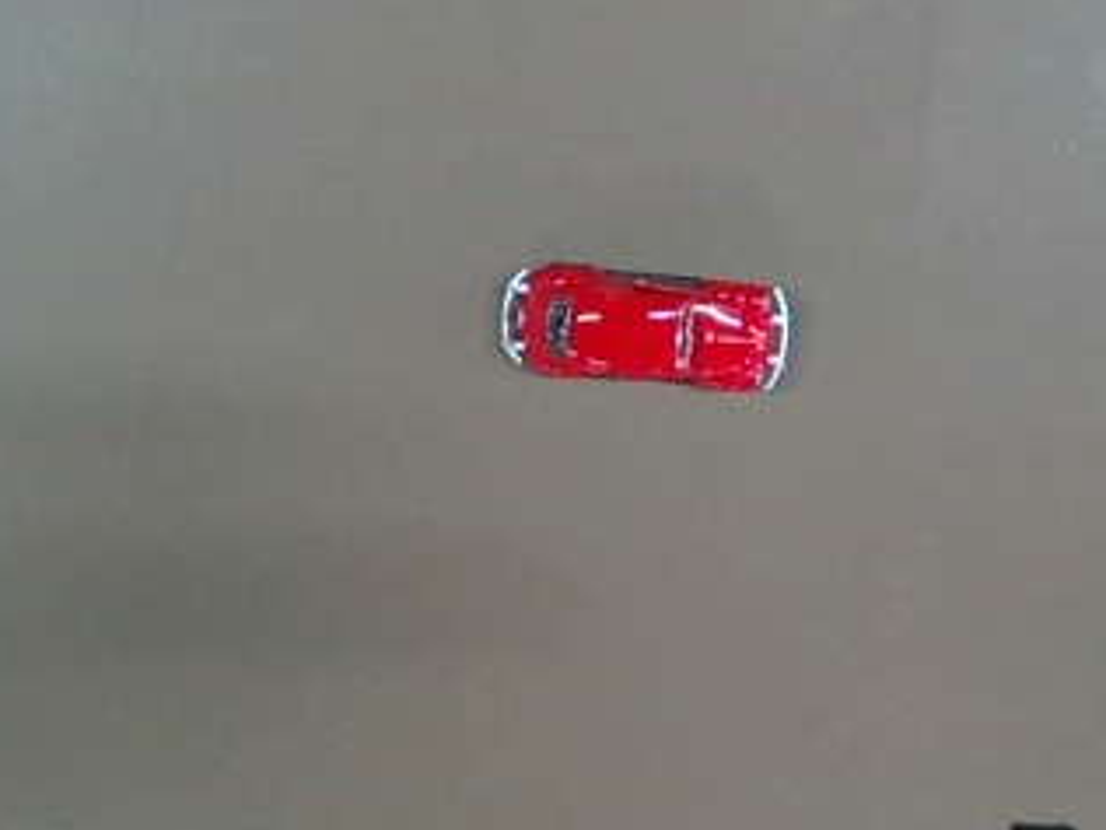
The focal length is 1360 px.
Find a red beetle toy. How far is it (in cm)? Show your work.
Pixel: (649, 323)
Edge pixels: (503, 315), (789, 341)
Span in pixels = √((789 − 503)² + (341 − 315)²) = 287 px
True span ≈ 11.8 cm
Depth = focal length × true span ÷ span in pixels = 1360 × 11.8 ÷ 287 = 55.9 cm
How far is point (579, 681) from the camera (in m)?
0.59
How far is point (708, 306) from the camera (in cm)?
54.7
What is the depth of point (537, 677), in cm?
59.0
